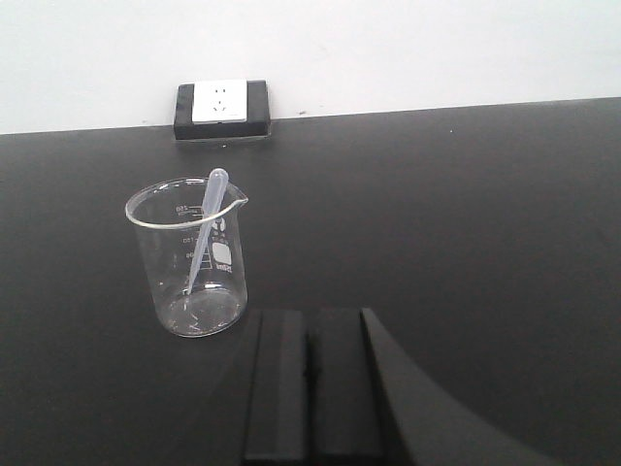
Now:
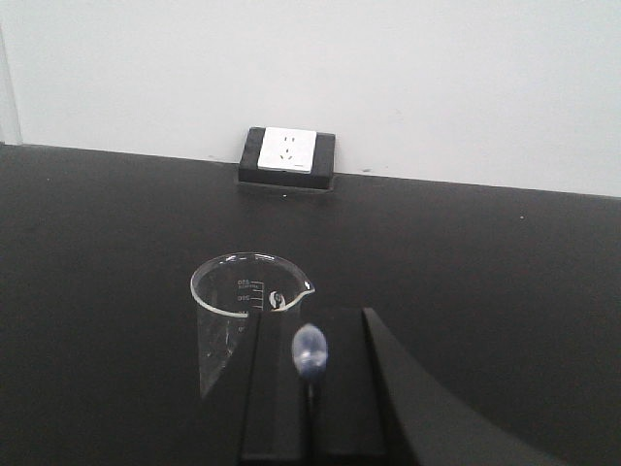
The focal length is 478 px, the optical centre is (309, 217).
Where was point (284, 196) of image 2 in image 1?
[224, 147]
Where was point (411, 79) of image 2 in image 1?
[331, 12]
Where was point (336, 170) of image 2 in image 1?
[272, 116]
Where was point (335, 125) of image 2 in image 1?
[264, 71]
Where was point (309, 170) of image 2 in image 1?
[244, 118]
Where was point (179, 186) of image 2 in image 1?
[115, 153]
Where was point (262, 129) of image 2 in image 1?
[191, 85]
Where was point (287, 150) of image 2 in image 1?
[220, 102]
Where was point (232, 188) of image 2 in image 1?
[170, 147]
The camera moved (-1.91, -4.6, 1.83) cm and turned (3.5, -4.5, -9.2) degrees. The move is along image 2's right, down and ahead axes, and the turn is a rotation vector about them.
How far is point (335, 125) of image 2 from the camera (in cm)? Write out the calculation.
Match in image 1: (264, 71)
Lens distortion: small
Without the rotation = (264, 71) rotated by (-3.5, 4.5, 9.2) degrees = (323, 100)
Disparity in y = 100 − 125 = -25 px
Pixels from centre = 100 − 217 = -117 px
Depth = (focal length × move down − pixels from centre × move ahead) / disparity = (478 × (-4.6) − (-117) × 1.83) / (-25) = (-2198.8 − (-214.11)) / (-25) = -1984.69 / (-25) = 79.4 cm
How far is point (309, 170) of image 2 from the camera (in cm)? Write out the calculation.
Match in image 1: (244, 118)
Lens distortion: small
Without the rotation = (244, 118) rotated by (-3.5, 4.5, 9.2) degrees = (296, 143)
Disparity in y = 143 − 170 = -27 px
Pixels from centre = 143 − 217 = -74 px
Depth = (focal length × move down − pixels from centre × move ahead) / disparity = (478 × (-4.6) − (-74) × 1.83) / (-27) = (-2198.8 − (-135.42)) / (-27) = -2063.38 / (-27) = 76.4 cm
